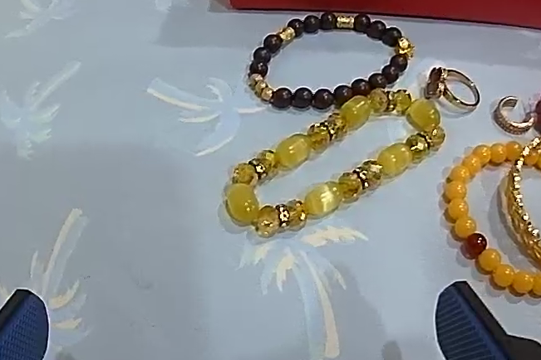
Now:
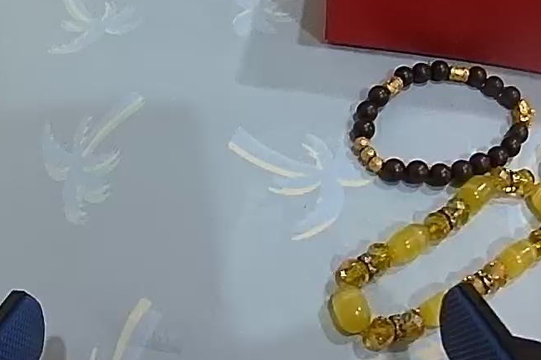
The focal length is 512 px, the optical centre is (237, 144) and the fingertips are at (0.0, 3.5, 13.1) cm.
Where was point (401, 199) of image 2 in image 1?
[290, 120]
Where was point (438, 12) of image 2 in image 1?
out of view
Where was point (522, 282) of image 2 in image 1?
[402, 180]
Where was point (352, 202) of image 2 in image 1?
[247, 125]
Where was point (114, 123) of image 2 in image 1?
[56, 84]
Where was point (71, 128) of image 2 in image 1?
[22, 90]
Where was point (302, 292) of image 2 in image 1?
[203, 194]
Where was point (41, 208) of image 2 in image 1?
out of view
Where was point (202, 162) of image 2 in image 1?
[124, 107]
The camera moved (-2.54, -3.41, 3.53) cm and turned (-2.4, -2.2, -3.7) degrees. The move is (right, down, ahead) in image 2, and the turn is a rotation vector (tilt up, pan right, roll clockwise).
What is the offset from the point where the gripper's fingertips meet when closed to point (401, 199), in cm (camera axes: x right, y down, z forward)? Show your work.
In image 1: (290, 120)
Lens distortion: small
With the camera's turn undone = (290, 120) rotated by (2.4, 2.2, 3.7) degrees = (312, 102)
Disparity in y = 102 - 199 = -97 px
Pixels from centre = 102 - 144 = -42 px
Depth = (focal length · move down - pixels from centre · move ahead) / disparity = (512 · (-3.41) - (-42) · 3.53) / (-97) = (-1745.92 - (-148.26)) / (-97) = -1597.66 / (-97) = 16.5 cm
Right of the camera ≈ 5.5 cm
Down from the camera ≈ 1.9 cm
From the fingertips = (right, down, depth) - fingertips = (5.5, 1.9, 16.5) - (0.0, 3.5, 13.1) = (5.5, -1.6, 3.4) cm
Is that point where the fingertips would close? no
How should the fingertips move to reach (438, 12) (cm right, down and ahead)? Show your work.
In image 1: out of view, so can't triangulate
Estimated depth ≈ 17.8 cm
Right of the camera ≈ 7.6 cm
Down from the camera ≈ -5.0 cm
From the fingertips = (right, down, depth) - fingertips = (7.6, -5.0, 17.8) - (0.0, 3.5, 13.1) = (7.6, -8.5, 4.7) cm
Is that point where the fingertips would close? no
